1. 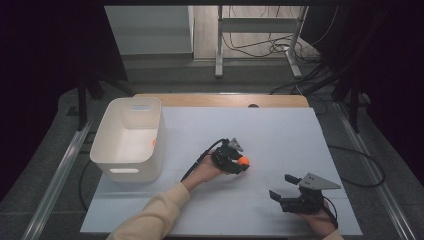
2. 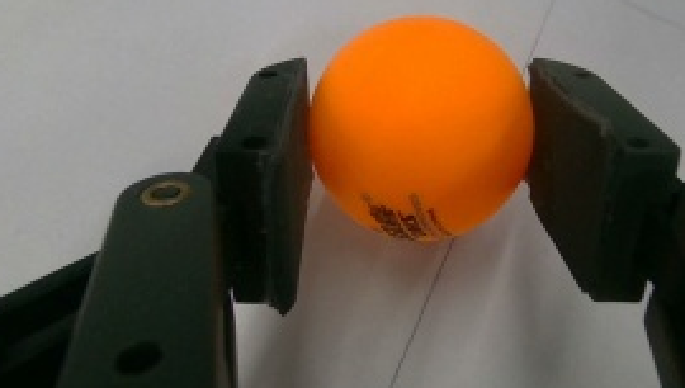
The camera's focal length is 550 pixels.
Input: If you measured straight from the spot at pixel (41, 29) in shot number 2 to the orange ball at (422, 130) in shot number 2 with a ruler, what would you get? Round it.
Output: Approximately 4 inches.
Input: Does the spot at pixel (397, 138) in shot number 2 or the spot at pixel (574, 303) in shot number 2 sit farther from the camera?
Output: The spot at pixel (574, 303) in shot number 2 is the farther one.
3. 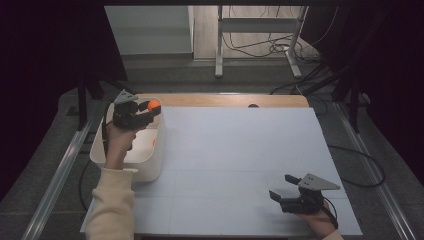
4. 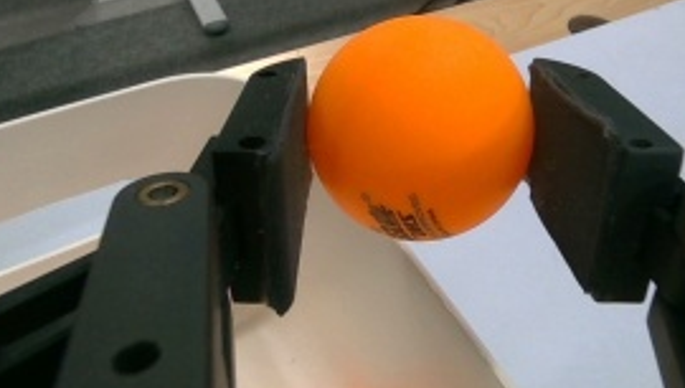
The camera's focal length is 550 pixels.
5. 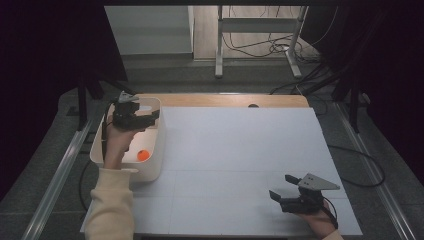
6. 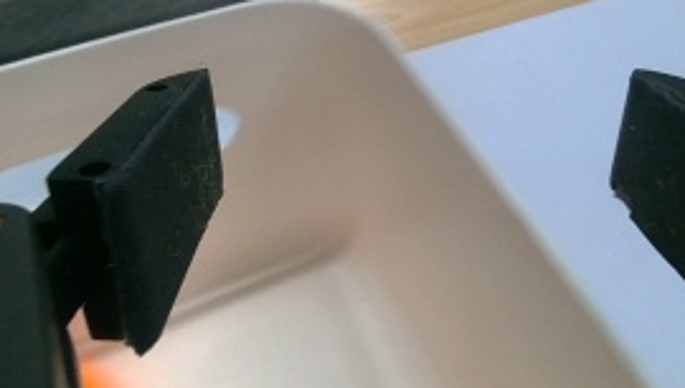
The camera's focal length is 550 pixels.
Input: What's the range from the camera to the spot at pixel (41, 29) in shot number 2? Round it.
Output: I'd estimate 5 inches.
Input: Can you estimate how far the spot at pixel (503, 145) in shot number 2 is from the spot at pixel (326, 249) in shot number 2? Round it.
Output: I'd say 2 inches.
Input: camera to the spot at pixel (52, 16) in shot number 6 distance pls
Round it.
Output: Around 57 inches.
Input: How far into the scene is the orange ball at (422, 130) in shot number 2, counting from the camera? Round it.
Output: Around 3 inches.
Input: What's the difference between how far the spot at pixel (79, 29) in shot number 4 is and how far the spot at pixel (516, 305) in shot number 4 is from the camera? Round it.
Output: The gap is 49 inches.
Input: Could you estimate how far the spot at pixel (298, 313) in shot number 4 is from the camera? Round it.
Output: Maybe 11 inches.
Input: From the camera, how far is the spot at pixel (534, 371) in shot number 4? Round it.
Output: Roughly 11 inches.
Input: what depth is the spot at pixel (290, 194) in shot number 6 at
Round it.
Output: Close to 10 inches.
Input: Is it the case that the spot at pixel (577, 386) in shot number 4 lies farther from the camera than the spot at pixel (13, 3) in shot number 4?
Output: no
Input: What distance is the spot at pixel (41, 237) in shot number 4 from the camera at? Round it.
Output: I'd estimate 13 inches.
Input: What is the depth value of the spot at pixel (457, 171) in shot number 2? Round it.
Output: 3 inches, roughly.
